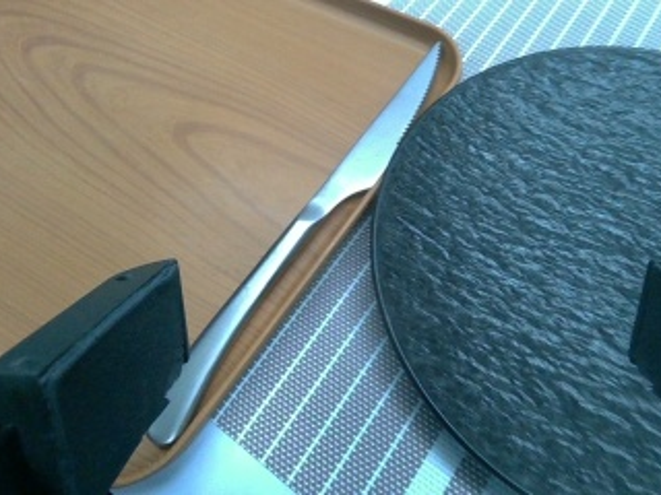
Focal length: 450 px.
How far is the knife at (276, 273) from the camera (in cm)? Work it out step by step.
Physical size ~ 21.6 cm
Edge pixels: (150, 436), (436, 69)
Apparent size = sqrt((436 - 150)**2 + (436 - 69)**2) = 465 px
Depth = focal length * physical size / apparent size = 450 * 21.6 / 465 = 20.9 cm
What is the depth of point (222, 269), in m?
0.205
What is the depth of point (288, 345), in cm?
18.9
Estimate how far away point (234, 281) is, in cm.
20.2
